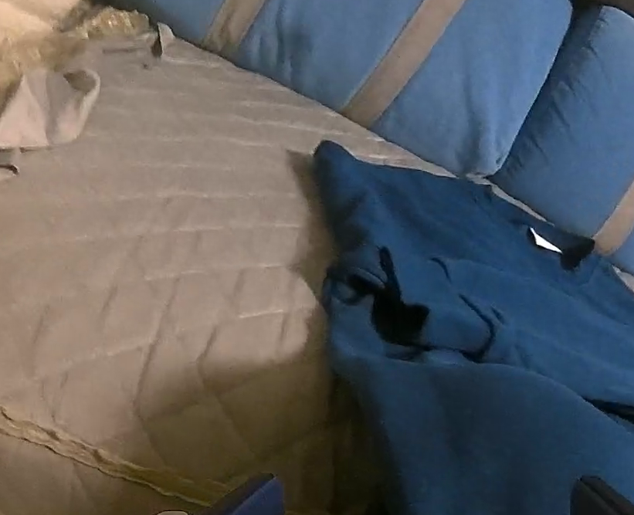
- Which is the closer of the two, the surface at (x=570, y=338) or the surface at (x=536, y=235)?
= surface at (x=570, y=338)
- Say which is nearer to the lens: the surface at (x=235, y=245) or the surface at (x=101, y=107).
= surface at (x=235, y=245)
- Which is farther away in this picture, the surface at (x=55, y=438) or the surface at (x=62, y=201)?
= surface at (x=62, y=201)
